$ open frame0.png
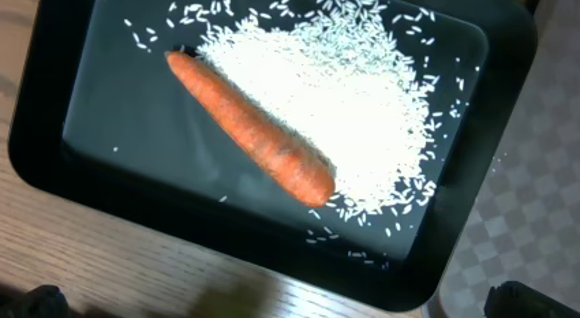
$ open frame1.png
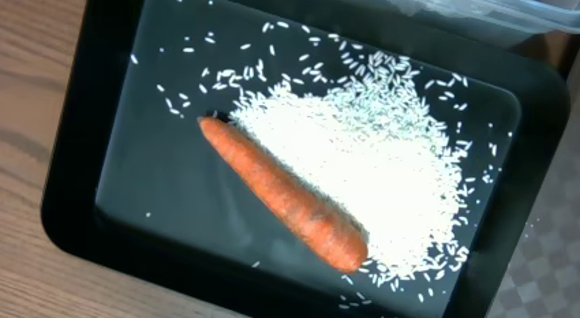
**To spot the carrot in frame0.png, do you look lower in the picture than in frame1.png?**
No

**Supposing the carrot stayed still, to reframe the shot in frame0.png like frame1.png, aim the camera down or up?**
Up

